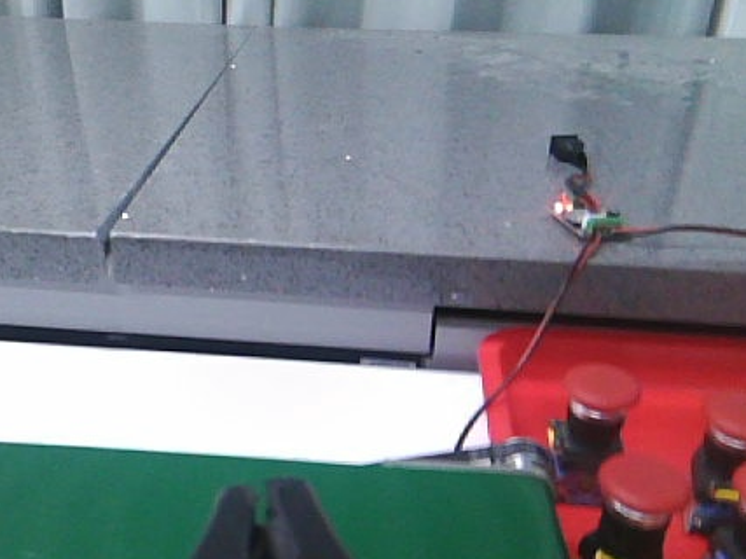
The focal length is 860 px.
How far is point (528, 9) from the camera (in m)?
1.125
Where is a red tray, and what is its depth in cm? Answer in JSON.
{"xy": [678, 369], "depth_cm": 56.0}
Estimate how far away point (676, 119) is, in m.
0.775
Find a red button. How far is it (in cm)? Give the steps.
Location: (608, 388)
Edge pixels: (566, 387), (640, 387)
Size in pixels = 640 − 566 = 74 px
Actual size ≈ 3.6 cm
Distance from the camera = focal length × actual size ÷ size in pixels = 860 × 3.6 ÷ 74 = 41.8 cm
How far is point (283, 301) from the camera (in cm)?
59.1
